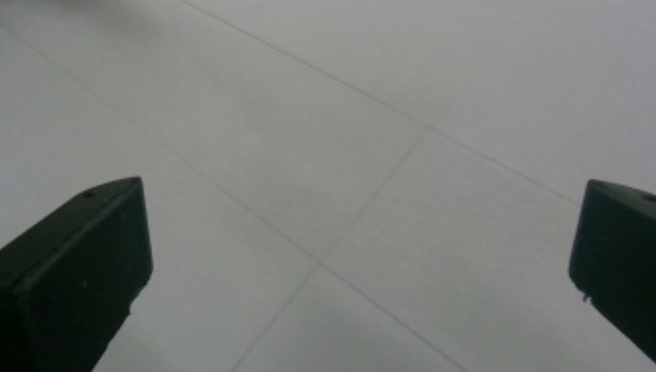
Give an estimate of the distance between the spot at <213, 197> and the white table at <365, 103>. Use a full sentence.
The white table at <365, 103> lies at a distance from the spot at <213, 197> of about 9.8 cm.
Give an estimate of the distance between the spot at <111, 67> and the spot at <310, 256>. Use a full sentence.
The spot at <310, 256> lies at a distance from the spot at <111, 67> of about 18.7 cm.
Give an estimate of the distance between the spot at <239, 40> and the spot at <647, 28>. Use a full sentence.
The spot at <647, 28> lies at a distance from the spot at <239, 40> of about 24.3 cm.
